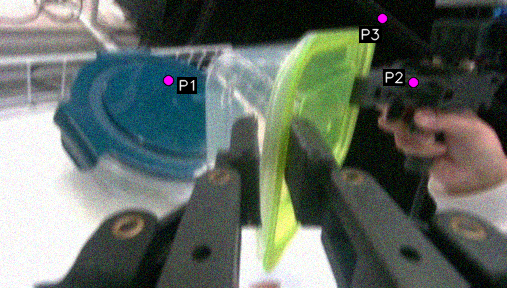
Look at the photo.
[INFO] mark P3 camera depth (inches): 40
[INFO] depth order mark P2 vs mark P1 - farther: mark P1
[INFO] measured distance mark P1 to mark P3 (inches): 42
